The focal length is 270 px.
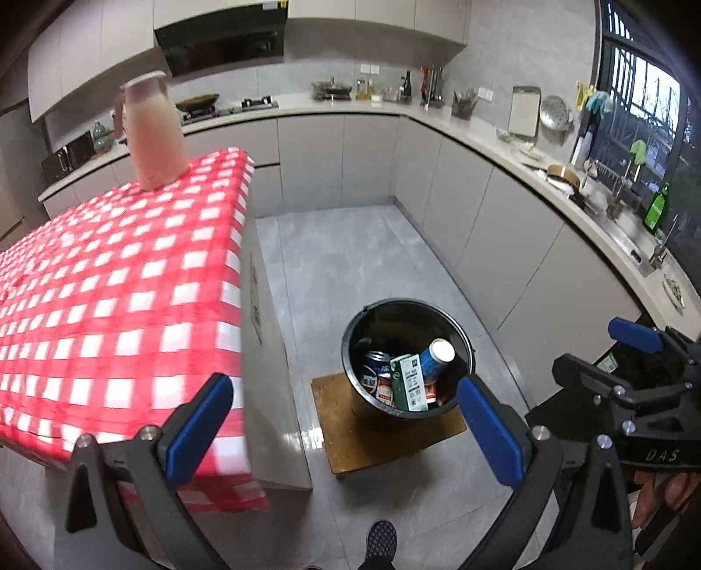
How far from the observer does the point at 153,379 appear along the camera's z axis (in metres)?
0.186

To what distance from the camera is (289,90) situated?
162.8cm

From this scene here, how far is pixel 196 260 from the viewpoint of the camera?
0.289 m

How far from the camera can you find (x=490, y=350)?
1.227 metres

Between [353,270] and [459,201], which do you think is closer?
[459,201]

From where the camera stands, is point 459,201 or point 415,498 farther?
point 459,201

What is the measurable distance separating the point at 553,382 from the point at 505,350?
33.7 cm

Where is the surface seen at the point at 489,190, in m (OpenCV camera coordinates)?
(0.678, -0.503, 1.028)

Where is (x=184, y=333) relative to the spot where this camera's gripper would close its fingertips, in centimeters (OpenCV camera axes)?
(-14.8, -0.3, 9.1)

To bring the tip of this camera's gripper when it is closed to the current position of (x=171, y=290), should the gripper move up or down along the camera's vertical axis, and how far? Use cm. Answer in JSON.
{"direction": "up", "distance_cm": 4.5}

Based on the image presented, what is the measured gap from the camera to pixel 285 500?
0.768 meters

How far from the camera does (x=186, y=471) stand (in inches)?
2.51

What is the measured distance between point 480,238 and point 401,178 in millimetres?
901

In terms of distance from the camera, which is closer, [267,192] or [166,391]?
[166,391]

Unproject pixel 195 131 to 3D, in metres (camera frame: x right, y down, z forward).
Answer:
(-0.927, -1.058, 1.266)

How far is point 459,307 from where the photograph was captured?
4.618ft

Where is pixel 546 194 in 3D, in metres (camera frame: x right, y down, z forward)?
(0.750, -0.381, 0.713)

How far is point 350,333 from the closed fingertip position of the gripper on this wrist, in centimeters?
34.4

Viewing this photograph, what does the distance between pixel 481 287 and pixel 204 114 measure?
2.084 m

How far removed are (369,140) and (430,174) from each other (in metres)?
0.516

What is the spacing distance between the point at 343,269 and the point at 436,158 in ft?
2.869

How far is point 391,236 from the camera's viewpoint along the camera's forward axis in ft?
5.926

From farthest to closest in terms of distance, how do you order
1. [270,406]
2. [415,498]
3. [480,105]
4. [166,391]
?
1. [480,105]
2. [415,498]
3. [270,406]
4. [166,391]

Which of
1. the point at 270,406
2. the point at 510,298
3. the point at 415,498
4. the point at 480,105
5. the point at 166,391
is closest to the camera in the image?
the point at 166,391

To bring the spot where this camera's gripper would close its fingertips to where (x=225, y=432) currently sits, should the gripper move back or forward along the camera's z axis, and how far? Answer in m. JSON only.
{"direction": "forward", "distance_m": 0.036}

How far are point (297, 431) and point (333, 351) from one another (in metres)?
0.429

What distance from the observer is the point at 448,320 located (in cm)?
49.4
